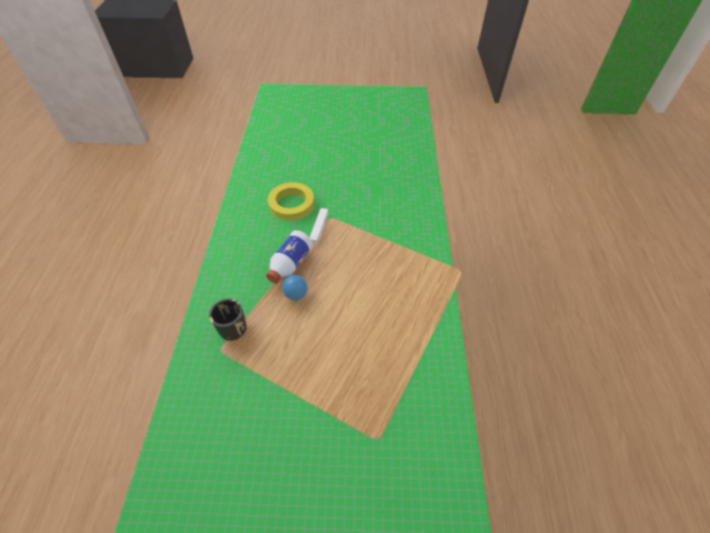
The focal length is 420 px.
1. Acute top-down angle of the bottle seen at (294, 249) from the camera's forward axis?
26°
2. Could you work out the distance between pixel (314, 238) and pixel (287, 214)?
0.102 metres
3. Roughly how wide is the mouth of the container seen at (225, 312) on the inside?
0.054 metres
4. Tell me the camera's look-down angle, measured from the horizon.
52°
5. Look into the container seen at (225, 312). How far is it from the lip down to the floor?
0.059 metres
